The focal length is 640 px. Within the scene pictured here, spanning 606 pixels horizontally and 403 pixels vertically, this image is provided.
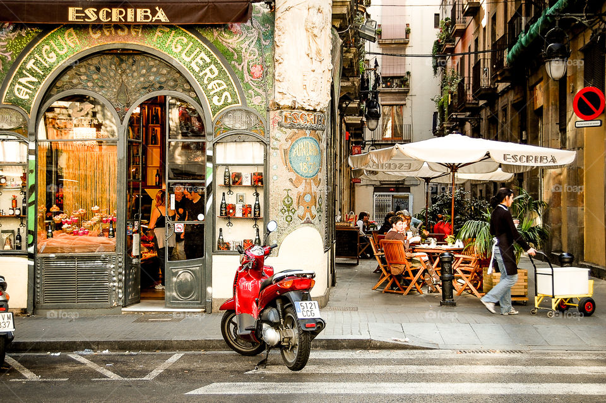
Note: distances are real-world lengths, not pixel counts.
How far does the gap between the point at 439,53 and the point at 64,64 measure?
3000cm

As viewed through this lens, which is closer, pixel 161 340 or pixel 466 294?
pixel 161 340

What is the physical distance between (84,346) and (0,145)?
3978mm

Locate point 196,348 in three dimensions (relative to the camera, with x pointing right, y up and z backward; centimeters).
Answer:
(-132, -182, -786)

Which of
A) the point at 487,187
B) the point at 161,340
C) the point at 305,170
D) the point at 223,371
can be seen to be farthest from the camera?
the point at 487,187

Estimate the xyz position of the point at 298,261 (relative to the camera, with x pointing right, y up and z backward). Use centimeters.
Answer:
(-7, -92, -973)

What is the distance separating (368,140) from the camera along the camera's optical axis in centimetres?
4134

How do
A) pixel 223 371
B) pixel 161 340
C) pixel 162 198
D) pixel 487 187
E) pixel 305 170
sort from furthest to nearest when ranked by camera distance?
pixel 487 187, pixel 162 198, pixel 305 170, pixel 161 340, pixel 223 371

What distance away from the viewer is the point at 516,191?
2144cm

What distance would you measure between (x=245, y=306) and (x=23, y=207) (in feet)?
15.9

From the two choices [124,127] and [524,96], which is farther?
[524,96]

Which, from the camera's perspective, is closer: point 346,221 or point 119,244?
point 119,244

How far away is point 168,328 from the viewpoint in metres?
8.65

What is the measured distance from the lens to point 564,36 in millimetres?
16000

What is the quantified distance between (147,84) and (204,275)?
10.3 ft

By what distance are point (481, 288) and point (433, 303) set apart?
5.00 ft

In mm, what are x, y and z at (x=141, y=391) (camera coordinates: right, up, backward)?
(-1477, -1743, -5816)

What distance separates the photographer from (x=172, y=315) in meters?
9.69

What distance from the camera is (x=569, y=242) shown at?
16.0 meters

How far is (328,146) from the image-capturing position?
1156 cm

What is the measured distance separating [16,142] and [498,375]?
7.88 m

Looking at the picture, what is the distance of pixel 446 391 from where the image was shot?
18.8 ft

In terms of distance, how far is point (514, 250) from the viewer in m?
9.98
